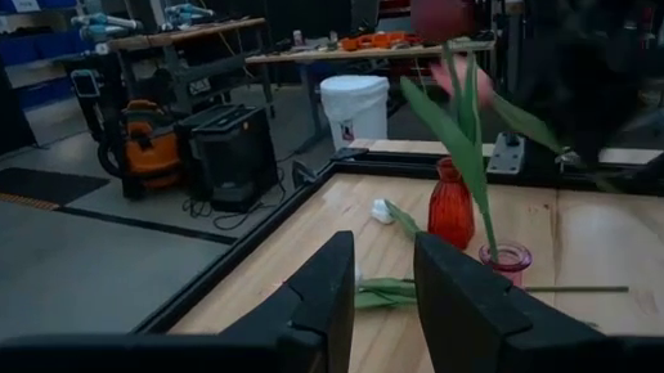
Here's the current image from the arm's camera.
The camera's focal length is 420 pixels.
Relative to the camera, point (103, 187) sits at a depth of 3.22m.
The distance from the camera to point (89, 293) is 2.02m.
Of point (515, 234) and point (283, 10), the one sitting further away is point (283, 10).
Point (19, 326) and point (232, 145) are 1.28m apart.
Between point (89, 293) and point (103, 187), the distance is 1.43m.
